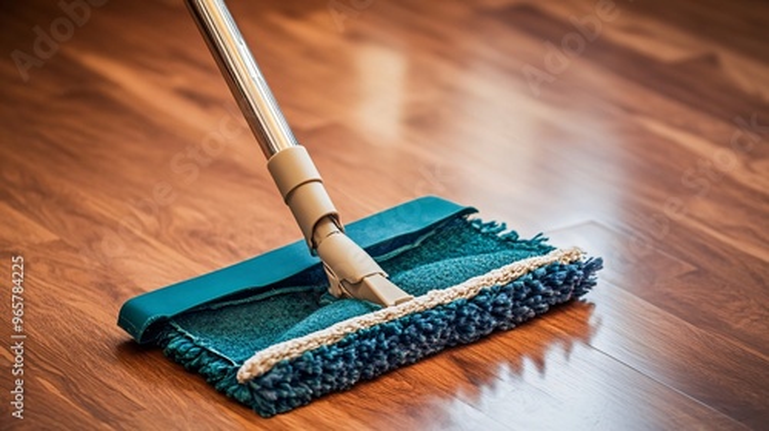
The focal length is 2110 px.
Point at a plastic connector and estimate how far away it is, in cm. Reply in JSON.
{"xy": [329, 231], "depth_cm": 176.6}
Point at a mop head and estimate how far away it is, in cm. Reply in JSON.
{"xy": [354, 340], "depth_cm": 165.2}
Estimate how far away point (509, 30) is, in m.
2.581
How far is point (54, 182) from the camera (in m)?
2.017
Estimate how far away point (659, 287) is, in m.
1.872
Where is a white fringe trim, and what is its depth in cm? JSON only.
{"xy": [400, 310], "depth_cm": 168.3}
